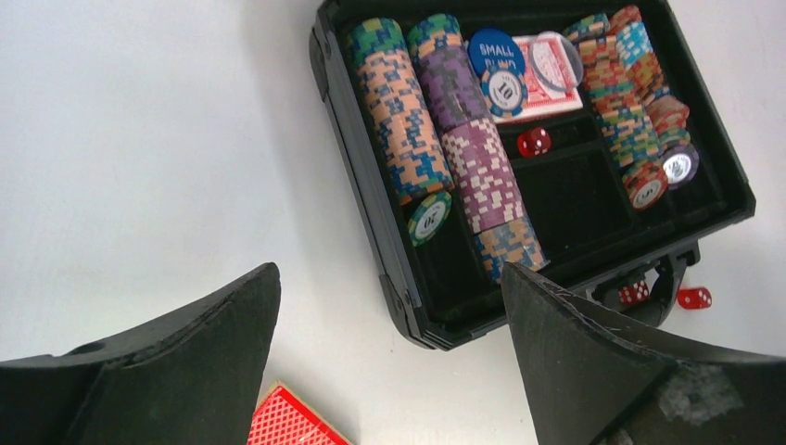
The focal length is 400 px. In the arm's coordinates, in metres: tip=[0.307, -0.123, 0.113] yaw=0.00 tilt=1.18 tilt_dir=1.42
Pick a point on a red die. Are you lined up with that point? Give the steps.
Red die: pixel (533, 139)
Spot straight below the gripper: (333, 296)
Offset right in the image ≈ 0.140 m
Offset up in the image ≈ 0.116 m
Image right, in the arm's axes = (cos(yaw), sin(yaw)) = (cos(0.00), sin(0.00)) = (1.000, 0.000)
Image up, in the arm's axes = (-sin(yaw), cos(yaw)) = (0.000, 1.000)
Move = offset right × image right + offset up × image up = 0.140 × (1.000, 0.000) + 0.116 × (0.000, 1.000) = (0.140, 0.116) m
New position = tip + move = (0.307, -0.123) + (0.140, 0.116) = (0.447, -0.007) m
Length of the move = √(0.140² + 0.116²) = 0.182 m
Lined up (within 0.02 m)? 0.182 ≥ 0.02, so no
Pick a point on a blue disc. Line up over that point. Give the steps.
Blue disc: pixel (492, 48)
Spot straight below the gripper: (333, 296)
Offset right in the image ≈ 0.104 m
Offset up in the image ≈ 0.180 m
Image right, in the arm's axes = (cos(yaw), sin(yaw)) = (cos(0.00), sin(0.00)) = (1.000, 0.000)
Image up, in the arm's axes = (-sin(yaw), cos(yaw)) = (0.000, 1.000)
Move = offset right × image right + offset up × image up = 0.104 × (1.000, 0.000) + 0.180 × (0.000, 1.000) = (0.104, 0.180) m
New position = tip + move = (0.307, -0.123) + (0.104, 0.180) = (0.411, 0.057) m
Length of the move = √(0.104² + 0.180²) = 0.208 m
Lined up before moving (within 0.02 m)? 0.208 ≥ 0.02, so no
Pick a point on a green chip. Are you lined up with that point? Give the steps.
Green chip: pixel (432, 212)
Spot straight below the gripper: (333, 296)
Offset right in the image ≈ 0.053 m
Offset up in the image ≈ 0.050 m
Image right, in the arm's axes = (cos(yaw), sin(yaw)) = (cos(0.00), sin(0.00)) = (1.000, 0.000)
Image up, in the arm's axes = (-sin(yaw), cos(yaw)) = (0.000, 1.000)
Move = offset right × image right + offset up × image up = 0.053 × (1.000, 0.000) + 0.050 × (0.000, 1.000) = (0.053, 0.050) m
New position = tip + move = (0.307, -0.123) + (0.053, 0.050) = (0.360, -0.073) m
Length of the move = √(0.053² + 0.050²) = 0.073 m
Lined up (within 0.02 m)? 0.073 ≥ 0.02, so no
